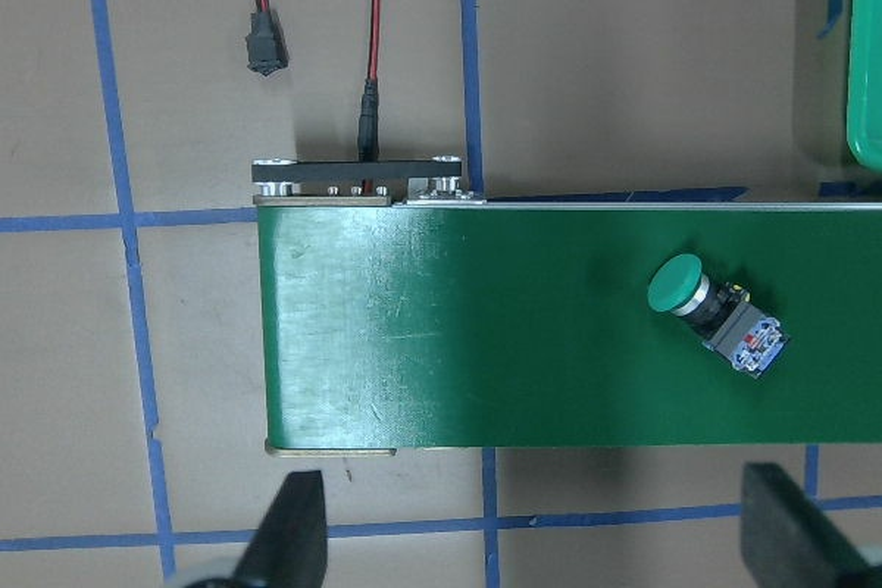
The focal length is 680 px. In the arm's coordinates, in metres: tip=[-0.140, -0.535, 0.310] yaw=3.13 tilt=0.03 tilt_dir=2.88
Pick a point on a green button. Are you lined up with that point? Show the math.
Green button: at (673, 282)
Spot straight below the gripper: (485, 284)
Offset right in the picture ≈ 0.110 m
Offset up in the picture ≈ -0.001 m
Picture right, in the arm's axes = (cos(yaw), sin(yaw)) = (cos(3.13), sin(3.13)) = (-1.000, 0.012)
Picture up, in the arm's axes = (-sin(yaw), cos(yaw)) = (-0.012, -1.000)
Move = offset right · picture right + offset up · picture up = 0.110 · (-1.000, 0.012) + (-0.001) · (-0.012, -1.000) = (-0.110, 0.002) m
New position = tip + move = (-0.140, -0.535) + (-0.110, 0.002) = (-0.250, -0.533) m
Distance to move = √((-0.110)² + 0.002²) = 0.110 m
Lined up (within 0.02 m)? 0.110 ≥ 0.02, so no
